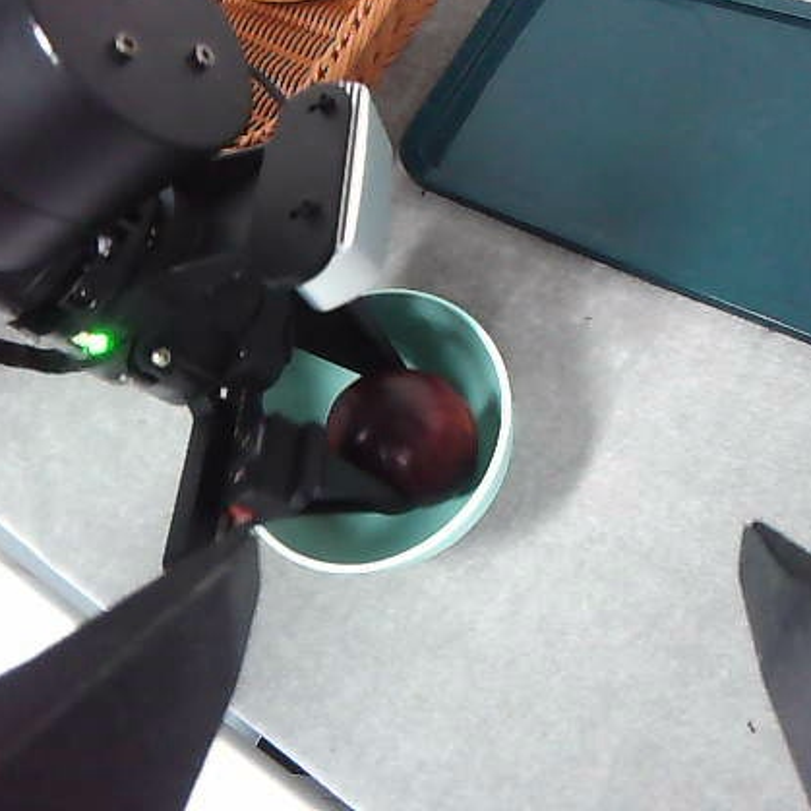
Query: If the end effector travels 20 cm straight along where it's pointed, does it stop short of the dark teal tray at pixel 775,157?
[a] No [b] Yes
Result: b
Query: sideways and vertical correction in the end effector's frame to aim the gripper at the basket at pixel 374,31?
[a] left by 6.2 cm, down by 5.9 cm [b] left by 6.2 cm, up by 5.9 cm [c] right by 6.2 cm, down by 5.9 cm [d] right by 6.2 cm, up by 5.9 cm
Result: b
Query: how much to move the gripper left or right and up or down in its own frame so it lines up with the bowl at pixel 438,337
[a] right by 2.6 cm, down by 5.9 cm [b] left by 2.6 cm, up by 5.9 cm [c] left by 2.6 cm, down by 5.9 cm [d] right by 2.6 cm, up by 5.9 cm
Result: c
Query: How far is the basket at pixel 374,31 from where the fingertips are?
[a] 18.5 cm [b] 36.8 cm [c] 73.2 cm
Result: b
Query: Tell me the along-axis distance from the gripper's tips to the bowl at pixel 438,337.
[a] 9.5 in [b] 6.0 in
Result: a
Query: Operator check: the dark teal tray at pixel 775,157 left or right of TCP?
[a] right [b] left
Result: a
